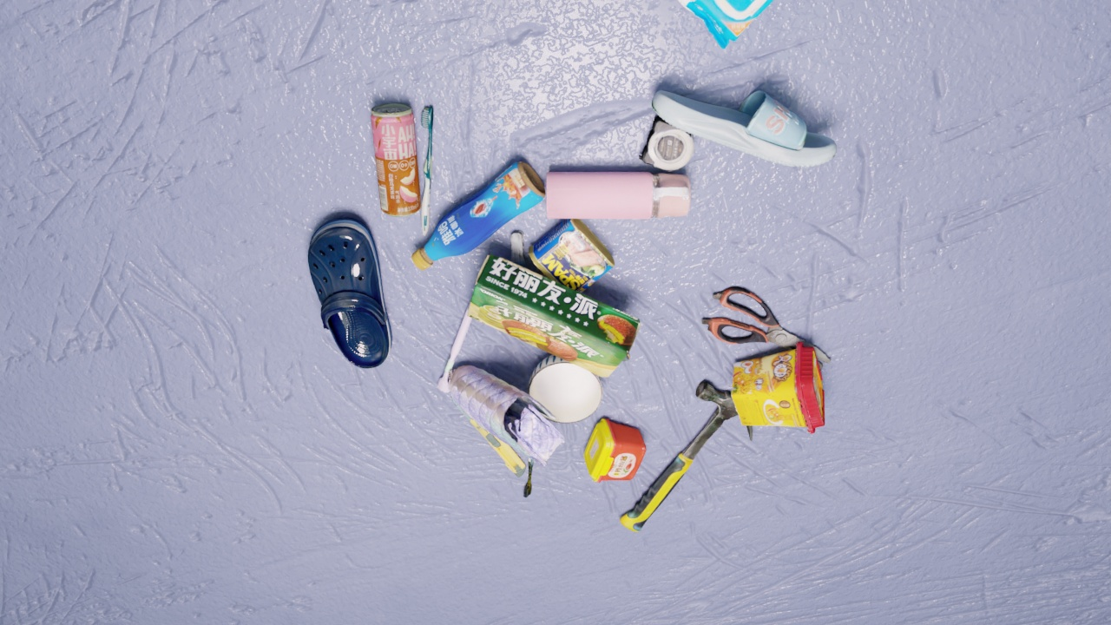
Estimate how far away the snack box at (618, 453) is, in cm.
132.2
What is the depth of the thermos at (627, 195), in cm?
110.0
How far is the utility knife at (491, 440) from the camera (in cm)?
135.5
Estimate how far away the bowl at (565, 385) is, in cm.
126.2
